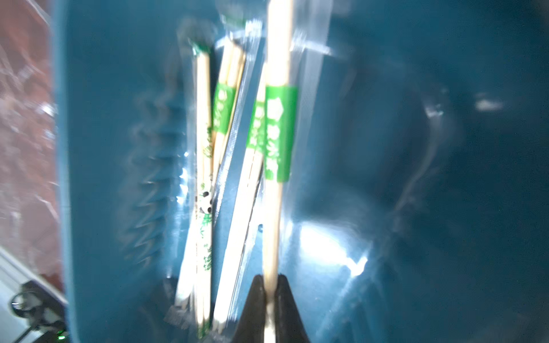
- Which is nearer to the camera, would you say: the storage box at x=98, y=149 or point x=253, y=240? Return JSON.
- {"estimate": "storage box at x=98, y=149"}
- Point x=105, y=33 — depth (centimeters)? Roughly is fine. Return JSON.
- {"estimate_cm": 8}
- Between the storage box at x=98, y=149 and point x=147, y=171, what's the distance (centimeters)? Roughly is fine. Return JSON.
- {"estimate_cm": 3}
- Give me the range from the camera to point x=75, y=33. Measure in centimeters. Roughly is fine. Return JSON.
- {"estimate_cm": 7}
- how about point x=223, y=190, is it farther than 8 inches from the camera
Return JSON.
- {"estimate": false}
